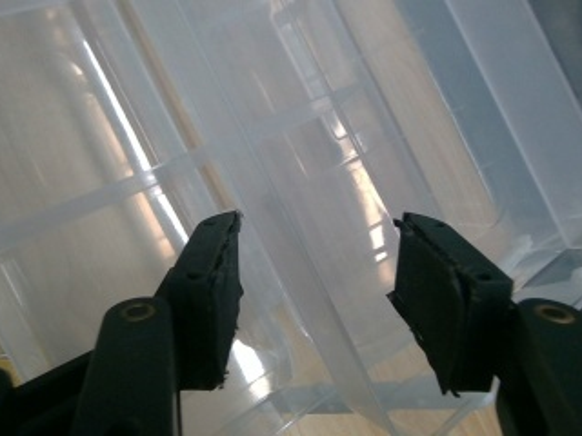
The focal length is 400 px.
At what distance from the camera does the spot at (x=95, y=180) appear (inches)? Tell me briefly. The camera is separated from the spot at (x=95, y=180) by 10.2 inches.
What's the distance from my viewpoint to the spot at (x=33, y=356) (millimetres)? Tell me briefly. From where the picture was taken, the spot at (x=33, y=356) is about 233 millimetres away.
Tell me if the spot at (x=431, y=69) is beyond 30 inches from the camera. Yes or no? No.
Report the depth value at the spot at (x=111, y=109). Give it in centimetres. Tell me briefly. Relative to the camera, the spot at (x=111, y=109) sits at a depth of 27.0 centimetres.
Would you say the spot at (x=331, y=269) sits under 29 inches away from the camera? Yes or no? Yes.
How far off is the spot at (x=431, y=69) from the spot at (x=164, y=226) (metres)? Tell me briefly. The distance from the spot at (x=164, y=226) to the spot at (x=431, y=69) is 0.280 metres.
